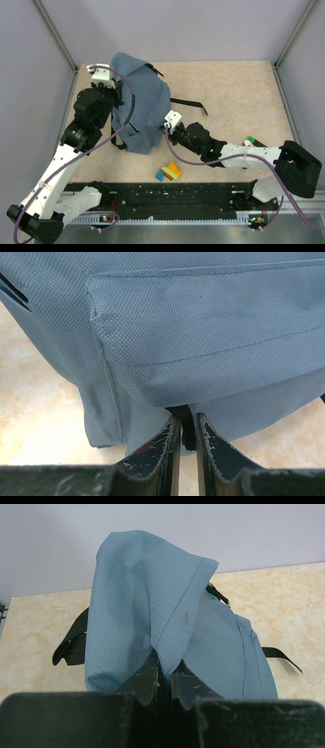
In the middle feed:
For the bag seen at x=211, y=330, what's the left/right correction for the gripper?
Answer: 1 cm right.
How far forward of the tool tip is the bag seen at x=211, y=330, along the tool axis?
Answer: 2 cm.
